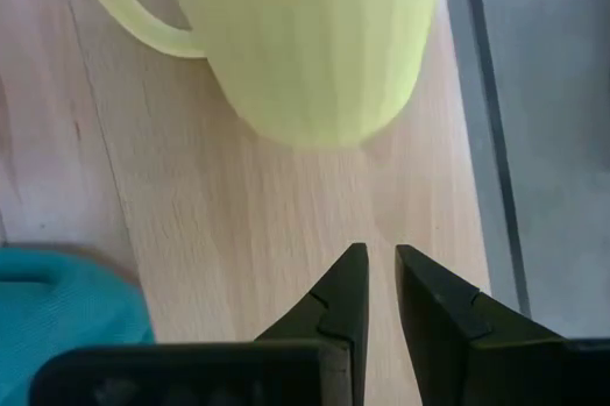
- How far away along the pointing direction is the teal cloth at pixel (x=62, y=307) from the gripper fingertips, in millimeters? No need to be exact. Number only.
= 87
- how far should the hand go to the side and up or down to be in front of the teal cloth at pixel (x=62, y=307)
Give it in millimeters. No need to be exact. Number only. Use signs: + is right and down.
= (-182, 84)
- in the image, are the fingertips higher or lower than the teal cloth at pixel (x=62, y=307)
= higher
